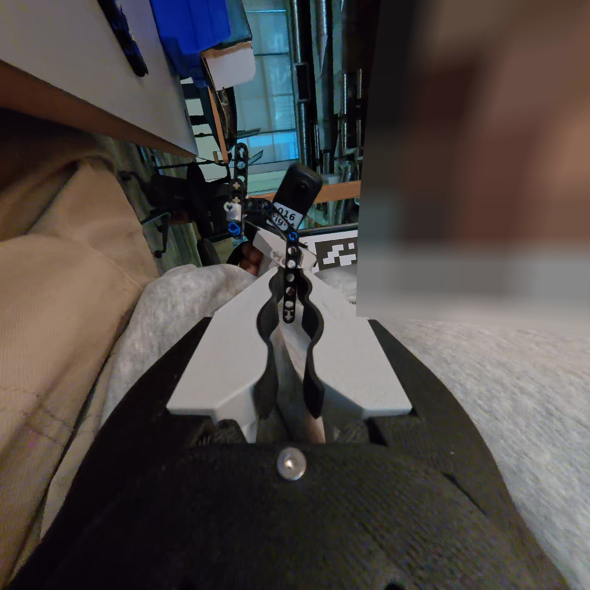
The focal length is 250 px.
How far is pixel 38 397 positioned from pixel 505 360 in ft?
0.741

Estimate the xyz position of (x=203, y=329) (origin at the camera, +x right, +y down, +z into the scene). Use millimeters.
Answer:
(-33, 12, 90)

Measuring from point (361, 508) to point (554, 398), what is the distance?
0.482ft

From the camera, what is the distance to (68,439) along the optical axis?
9.7cm

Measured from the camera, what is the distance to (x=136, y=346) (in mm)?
125

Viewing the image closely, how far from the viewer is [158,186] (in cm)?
207.6

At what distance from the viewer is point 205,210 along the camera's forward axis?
208.0 cm

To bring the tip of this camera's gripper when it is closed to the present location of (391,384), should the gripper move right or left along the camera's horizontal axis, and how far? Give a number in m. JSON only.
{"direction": "right", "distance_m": 0.027}

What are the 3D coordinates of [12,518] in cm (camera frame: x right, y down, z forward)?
(-8.3, 6.6, 7.3)

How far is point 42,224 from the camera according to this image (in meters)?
0.137

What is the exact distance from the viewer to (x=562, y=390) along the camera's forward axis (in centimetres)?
13.0

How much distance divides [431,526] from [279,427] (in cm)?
8.7

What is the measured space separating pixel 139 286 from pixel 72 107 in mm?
92

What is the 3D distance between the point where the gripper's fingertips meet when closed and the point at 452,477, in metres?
0.118

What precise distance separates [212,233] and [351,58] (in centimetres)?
382.6

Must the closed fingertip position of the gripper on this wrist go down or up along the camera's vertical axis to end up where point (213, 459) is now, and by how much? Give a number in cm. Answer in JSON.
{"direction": "down", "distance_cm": 4.8}

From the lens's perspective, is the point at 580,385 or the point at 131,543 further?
the point at 580,385

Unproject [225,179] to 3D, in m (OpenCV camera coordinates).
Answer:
(-0.650, -1.078, 2.312)

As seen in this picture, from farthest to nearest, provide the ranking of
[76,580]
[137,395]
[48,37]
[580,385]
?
1. [580,385]
2. [48,37]
3. [137,395]
4. [76,580]

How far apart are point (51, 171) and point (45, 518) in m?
0.203

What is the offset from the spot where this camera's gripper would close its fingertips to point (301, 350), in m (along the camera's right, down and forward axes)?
(0.005, 0.052, 0.015)

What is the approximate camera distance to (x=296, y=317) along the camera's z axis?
7.89 inches

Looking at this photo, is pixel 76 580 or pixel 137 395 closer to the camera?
pixel 76 580

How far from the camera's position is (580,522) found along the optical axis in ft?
0.295

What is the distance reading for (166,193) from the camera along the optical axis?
203.8cm

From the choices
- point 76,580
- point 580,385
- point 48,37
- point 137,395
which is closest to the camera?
point 76,580

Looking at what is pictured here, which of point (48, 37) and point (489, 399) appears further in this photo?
point (489, 399)
